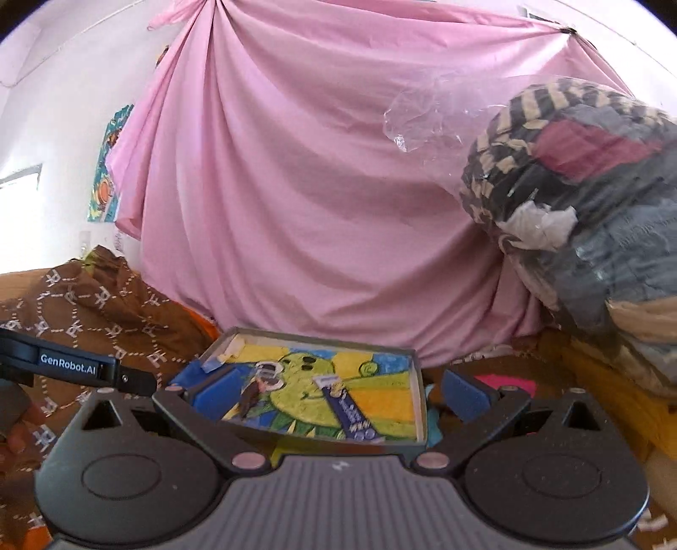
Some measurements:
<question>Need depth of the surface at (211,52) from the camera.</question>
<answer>I'd estimate 57.9 centimetres.</answer>
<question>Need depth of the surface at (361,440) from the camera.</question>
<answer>I'd estimate 33.4 centimetres.</answer>
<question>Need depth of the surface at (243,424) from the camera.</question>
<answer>I'd estimate 34.7 centimetres.</answer>
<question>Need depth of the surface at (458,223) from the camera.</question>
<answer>I'd estimate 55.8 centimetres.</answer>
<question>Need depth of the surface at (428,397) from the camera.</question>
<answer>I'd estimate 40.1 centimetres.</answer>
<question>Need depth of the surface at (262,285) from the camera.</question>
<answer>I'd estimate 59.0 centimetres.</answer>
